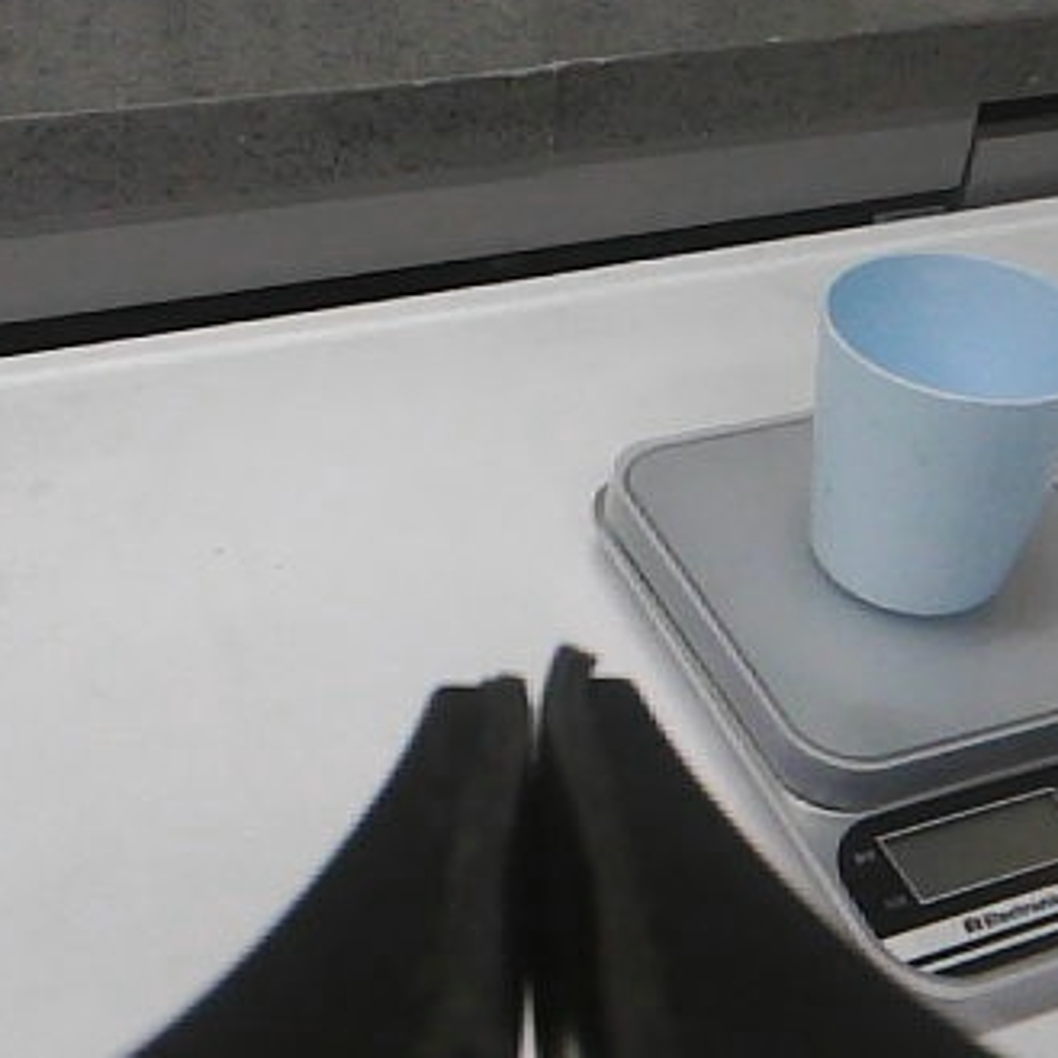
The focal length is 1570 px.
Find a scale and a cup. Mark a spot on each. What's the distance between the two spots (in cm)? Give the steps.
Scale: pixel (1030, 795), depth ≈ 41.6 cm
Cup: pixel (959, 361), depth ≈ 45.9 cm
Gap in the image plane ≈ 11.6 cm
Depth gap = 45.9 - 41.6 = 4.3 cm
Straight-line distance = √(gap in the image plane² + depth gap²) = √(11.6² + 4.3²) = 12.4 cm
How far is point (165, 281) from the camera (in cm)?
61.1
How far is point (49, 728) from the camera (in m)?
0.45
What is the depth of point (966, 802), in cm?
41.3
